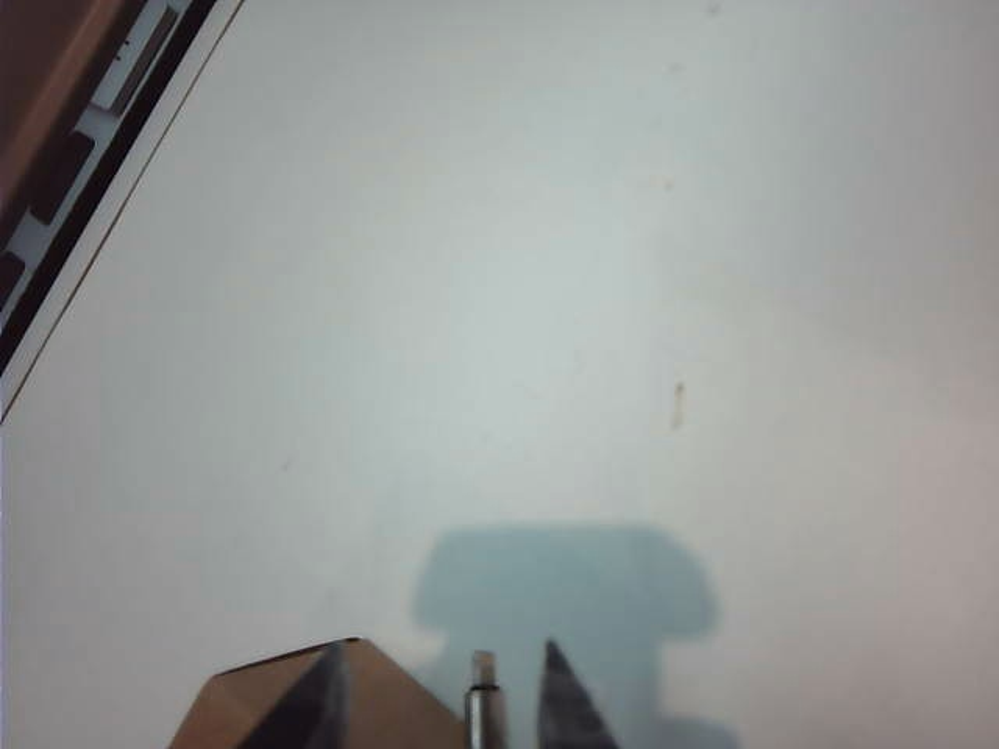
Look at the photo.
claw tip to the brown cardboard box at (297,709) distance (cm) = 2.0
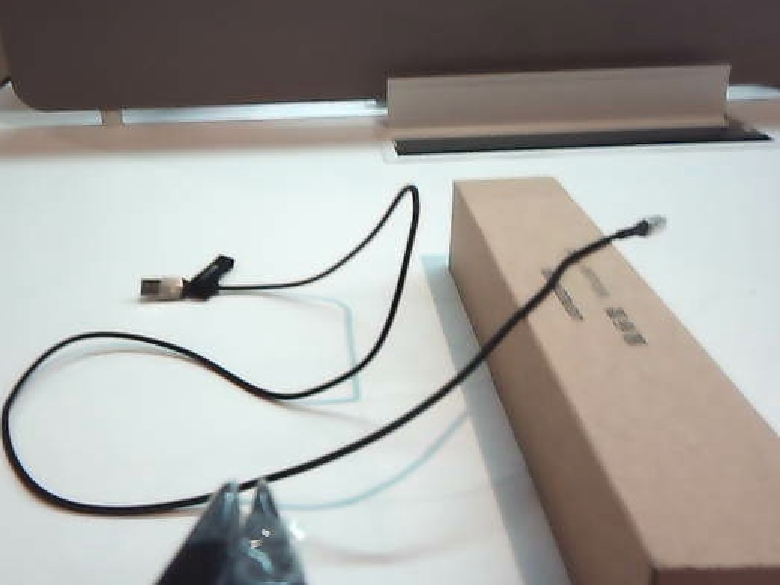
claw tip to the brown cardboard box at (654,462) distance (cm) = 18.6
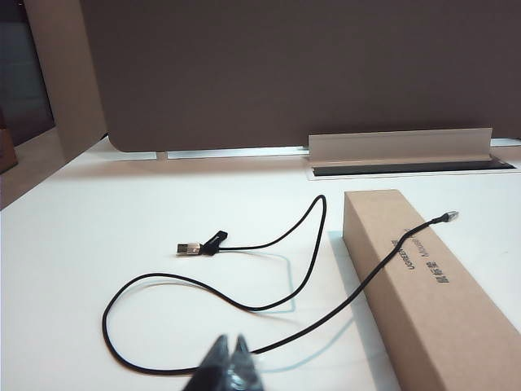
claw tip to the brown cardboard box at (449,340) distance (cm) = 19.6
